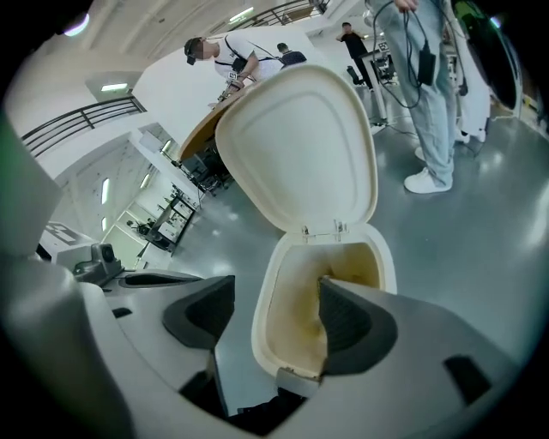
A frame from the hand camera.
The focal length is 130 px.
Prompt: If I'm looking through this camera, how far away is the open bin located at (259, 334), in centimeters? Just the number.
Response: 17.7

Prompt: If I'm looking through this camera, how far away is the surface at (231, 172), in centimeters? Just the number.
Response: 18.6

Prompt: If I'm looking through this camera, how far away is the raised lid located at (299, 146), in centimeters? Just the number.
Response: 13.7

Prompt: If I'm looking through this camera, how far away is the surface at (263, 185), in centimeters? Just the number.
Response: 19.6

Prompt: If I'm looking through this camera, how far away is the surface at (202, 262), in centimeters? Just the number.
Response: 117.4

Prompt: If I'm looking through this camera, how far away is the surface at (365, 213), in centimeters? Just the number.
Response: 17.2

